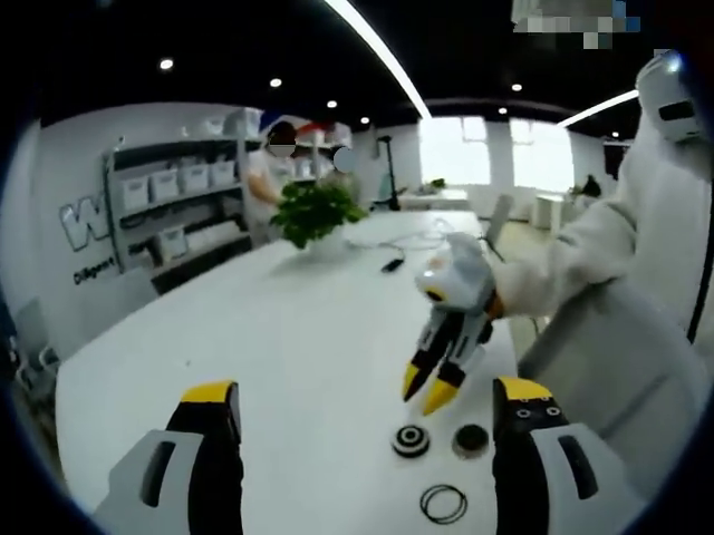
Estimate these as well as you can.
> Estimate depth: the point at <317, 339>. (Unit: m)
0.442 m
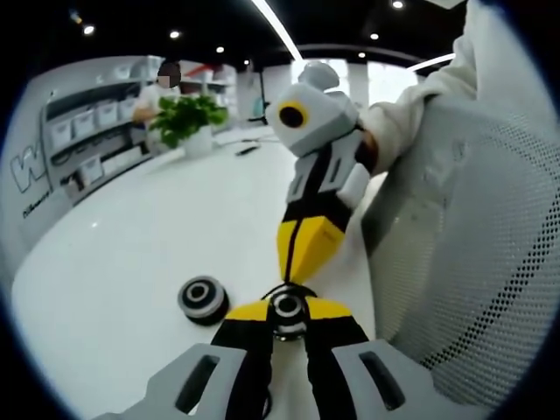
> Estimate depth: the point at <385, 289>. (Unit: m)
0.134 m
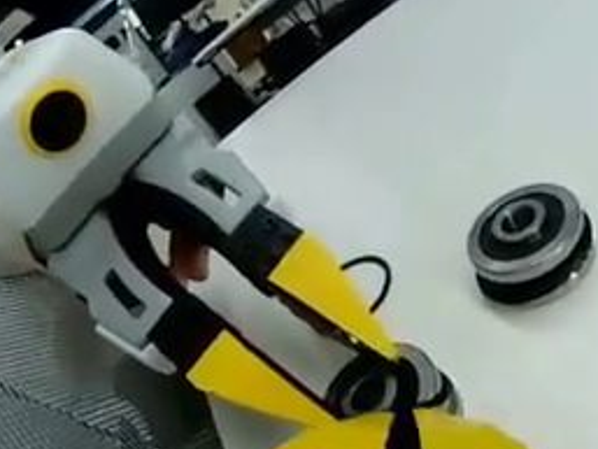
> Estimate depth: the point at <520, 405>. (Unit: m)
0.124 m
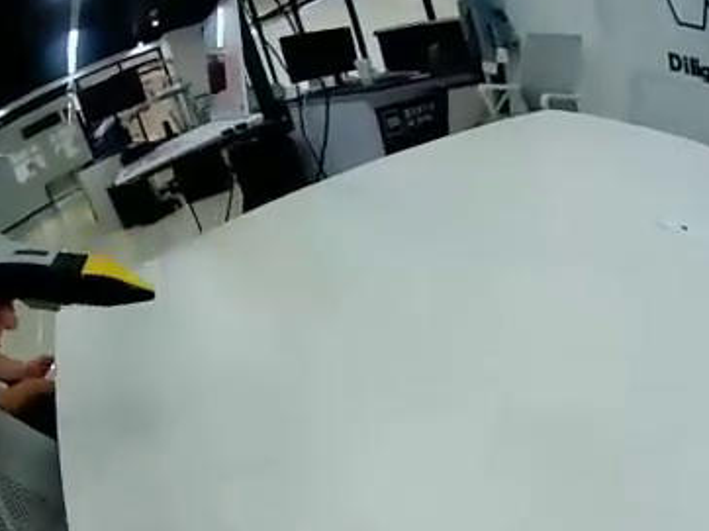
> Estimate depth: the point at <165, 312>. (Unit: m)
0.372 m
